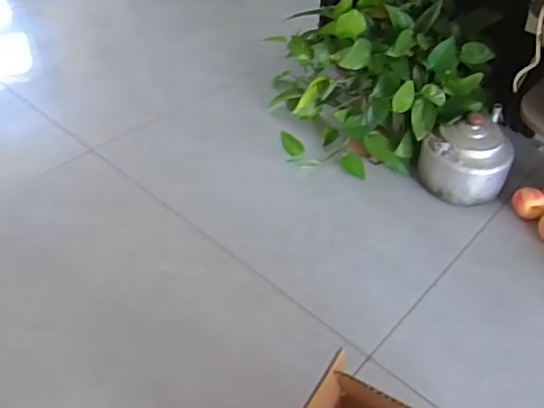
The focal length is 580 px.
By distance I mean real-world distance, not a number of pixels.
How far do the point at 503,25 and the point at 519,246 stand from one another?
52.6cm

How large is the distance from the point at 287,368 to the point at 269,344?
56mm

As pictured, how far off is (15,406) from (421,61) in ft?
3.165

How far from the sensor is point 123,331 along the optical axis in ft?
3.478

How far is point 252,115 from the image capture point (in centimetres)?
147.2

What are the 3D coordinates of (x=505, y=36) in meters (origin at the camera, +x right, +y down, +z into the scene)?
(0.551, -0.396, 1.282)

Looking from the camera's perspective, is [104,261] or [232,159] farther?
[232,159]

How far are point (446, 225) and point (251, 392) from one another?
0.526 m

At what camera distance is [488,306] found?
1041 millimetres

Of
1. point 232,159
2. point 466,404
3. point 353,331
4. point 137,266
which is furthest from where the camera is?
point 232,159

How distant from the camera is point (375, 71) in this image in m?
1.217

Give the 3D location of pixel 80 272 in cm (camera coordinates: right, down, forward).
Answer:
(-34.3, 12.1, 115.0)

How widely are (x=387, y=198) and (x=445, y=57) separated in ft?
1.094

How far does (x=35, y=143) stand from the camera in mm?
1432

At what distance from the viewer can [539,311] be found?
1011 mm

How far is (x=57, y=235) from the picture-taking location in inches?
47.92

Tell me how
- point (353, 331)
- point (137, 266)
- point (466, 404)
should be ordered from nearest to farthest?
point (466, 404) < point (353, 331) < point (137, 266)

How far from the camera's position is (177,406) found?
0.957 metres

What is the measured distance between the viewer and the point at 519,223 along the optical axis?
47.03 inches

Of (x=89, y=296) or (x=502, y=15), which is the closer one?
(x=89, y=296)

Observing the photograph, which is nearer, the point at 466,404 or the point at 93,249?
the point at 466,404

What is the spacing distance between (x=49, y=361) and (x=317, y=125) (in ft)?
2.469

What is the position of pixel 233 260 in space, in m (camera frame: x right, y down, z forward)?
(-0.068, 0.106, 1.151)
